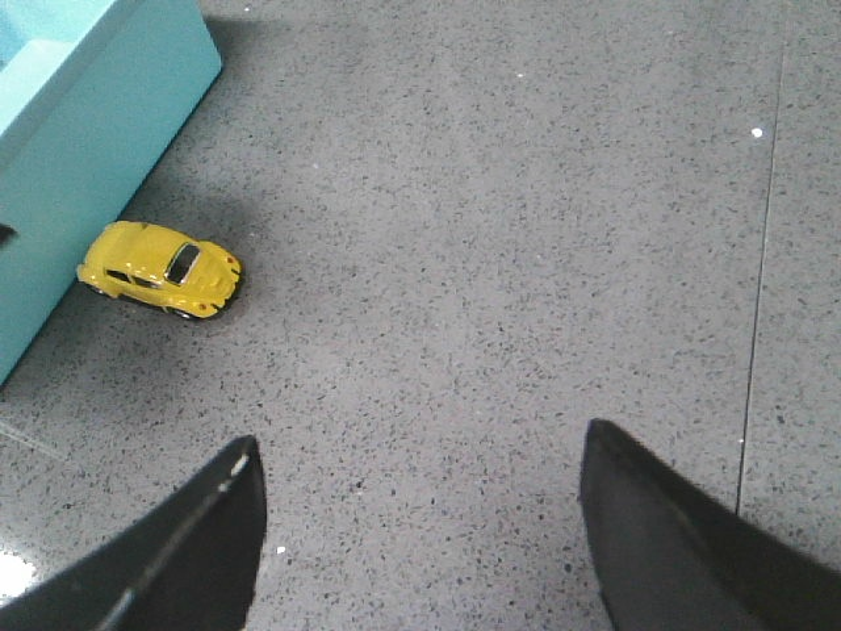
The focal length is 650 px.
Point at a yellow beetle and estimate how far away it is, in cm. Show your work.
Pixel: (150, 263)
Opposite edges: (89, 248), (235, 290)
Size in pixels = √((235 − 89)² + (290 − 248)²) = 152 px
Real size ≈ 9.3 cm
Distance from the camera = focal length × real size ÷ size in pixels = 650 × 9.3 ÷ 152 = 39.8 cm
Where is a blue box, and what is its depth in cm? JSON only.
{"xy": [103, 78], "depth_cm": 40.2}
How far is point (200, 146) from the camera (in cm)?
47.0
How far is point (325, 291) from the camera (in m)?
0.382
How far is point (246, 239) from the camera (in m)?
0.417
